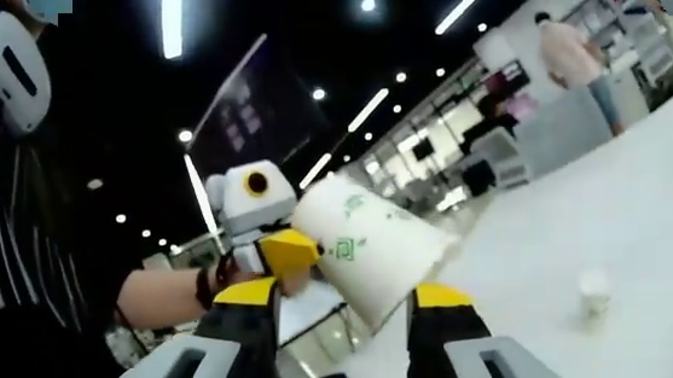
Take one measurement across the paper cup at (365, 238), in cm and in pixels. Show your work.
Real span ≈ 5.3 cm
Edge pixels: (325, 277), (397, 207)
Span in pixels = √((397 - 325)² + (277 - 207)²) = 100 px
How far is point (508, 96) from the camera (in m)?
2.350
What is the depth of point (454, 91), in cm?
509.9
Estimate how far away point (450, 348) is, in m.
0.055
